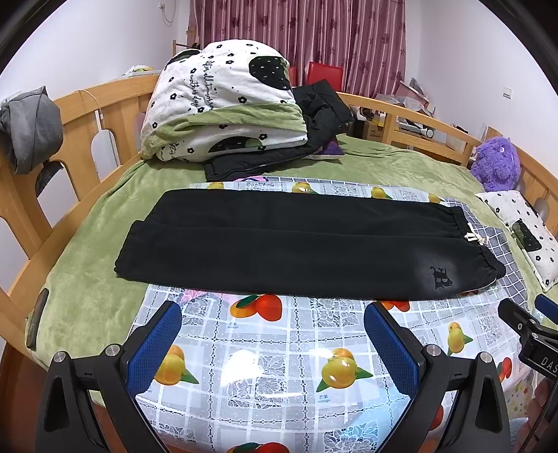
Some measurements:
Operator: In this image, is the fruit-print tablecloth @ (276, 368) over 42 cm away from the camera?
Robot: no
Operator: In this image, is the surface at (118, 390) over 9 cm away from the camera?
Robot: no
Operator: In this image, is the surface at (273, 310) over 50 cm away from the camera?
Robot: no
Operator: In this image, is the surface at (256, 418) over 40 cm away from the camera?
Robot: no
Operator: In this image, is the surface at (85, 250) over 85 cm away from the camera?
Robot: no
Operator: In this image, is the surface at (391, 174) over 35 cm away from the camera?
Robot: yes
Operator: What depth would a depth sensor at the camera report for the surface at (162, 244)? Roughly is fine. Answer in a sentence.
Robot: Looking through the camera, the surface at (162, 244) is about 40 cm away.
